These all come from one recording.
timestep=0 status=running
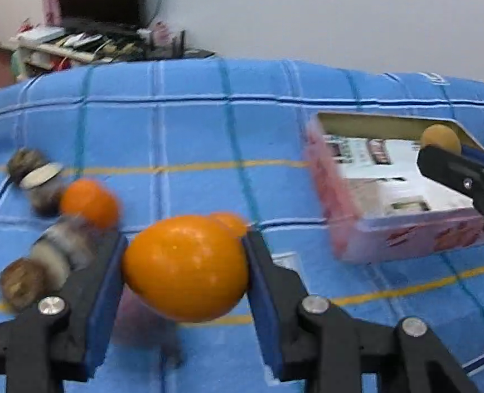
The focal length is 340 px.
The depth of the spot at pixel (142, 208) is 27.9 cm.
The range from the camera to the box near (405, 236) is 23.2 cm.
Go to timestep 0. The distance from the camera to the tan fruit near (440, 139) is 17.1 cm.
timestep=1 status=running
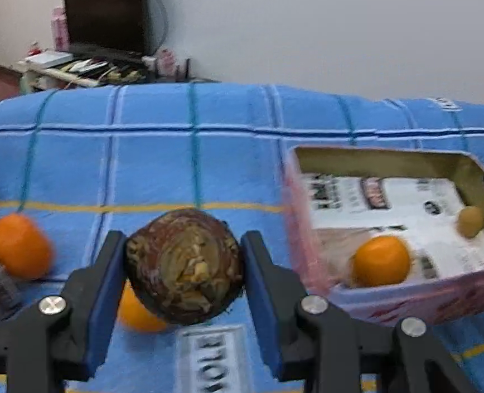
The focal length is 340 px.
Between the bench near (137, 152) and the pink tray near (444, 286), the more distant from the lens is the bench.
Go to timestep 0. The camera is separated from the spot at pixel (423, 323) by 7.4 cm.
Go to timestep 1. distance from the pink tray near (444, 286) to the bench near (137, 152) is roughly 26.5 cm
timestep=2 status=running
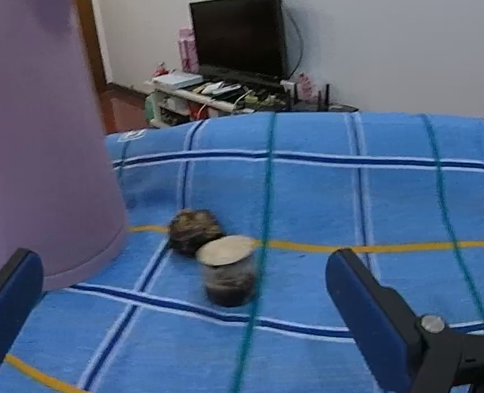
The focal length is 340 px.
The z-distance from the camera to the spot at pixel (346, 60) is 146.1 cm.
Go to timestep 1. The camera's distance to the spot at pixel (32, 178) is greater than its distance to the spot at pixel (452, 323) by 7.5 cm.
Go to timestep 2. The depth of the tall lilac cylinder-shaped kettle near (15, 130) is 17.3 cm.
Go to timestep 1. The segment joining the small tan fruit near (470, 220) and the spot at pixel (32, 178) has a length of 39.6 cm.
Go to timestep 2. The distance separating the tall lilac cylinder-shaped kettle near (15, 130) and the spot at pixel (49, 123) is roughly 2.4 cm.
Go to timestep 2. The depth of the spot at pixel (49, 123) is 18.7 cm.
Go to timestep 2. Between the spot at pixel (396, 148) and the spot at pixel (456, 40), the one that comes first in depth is the spot at pixel (396, 148).
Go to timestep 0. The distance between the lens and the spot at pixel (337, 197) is 25.6 cm.
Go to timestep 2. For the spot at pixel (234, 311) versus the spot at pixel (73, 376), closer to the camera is the spot at pixel (73, 376).
